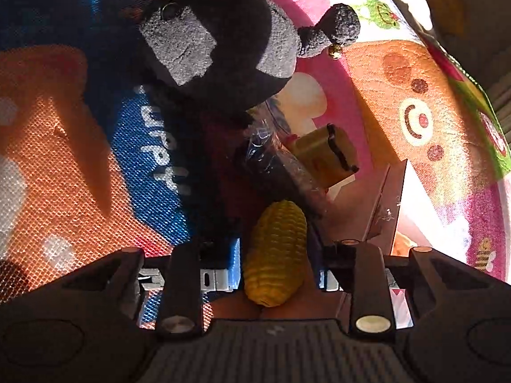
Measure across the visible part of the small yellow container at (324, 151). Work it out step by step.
Physical size ≈ 4.1 cm
Edges: (312, 131), (340, 181)
Size in pixels = √((340 - 312)² + (181 - 131)²) = 57 px
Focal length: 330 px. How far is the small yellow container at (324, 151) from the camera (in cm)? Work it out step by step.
Depth = focal length · physical size / size in pixels = 330 · 4.1 / 57 = 23.7 cm
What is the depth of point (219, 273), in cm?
9.7
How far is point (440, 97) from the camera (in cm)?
35.1
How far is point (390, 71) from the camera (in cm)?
34.0
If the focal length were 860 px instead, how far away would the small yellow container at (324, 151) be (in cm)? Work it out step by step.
Depth = focal length · physical size / size in pixels = 860 · 4.1 / 57 = 61.9 cm
